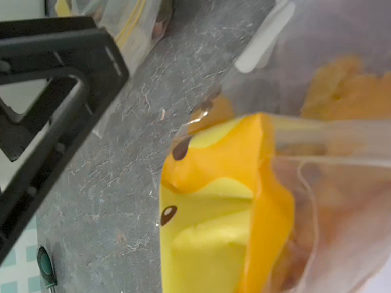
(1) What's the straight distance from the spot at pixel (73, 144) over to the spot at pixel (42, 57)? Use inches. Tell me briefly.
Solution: About 1.0 inches.
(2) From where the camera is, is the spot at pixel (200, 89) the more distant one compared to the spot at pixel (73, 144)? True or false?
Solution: True.
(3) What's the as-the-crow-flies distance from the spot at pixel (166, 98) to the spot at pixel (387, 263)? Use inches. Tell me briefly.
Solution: I get 7.6 inches.
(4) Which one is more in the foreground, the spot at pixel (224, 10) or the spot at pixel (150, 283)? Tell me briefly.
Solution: That would be the spot at pixel (224, 10).
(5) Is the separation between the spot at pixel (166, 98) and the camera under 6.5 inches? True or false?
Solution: False.
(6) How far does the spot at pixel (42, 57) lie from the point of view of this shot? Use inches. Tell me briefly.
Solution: It's roughly 4.2 inches from the lens.
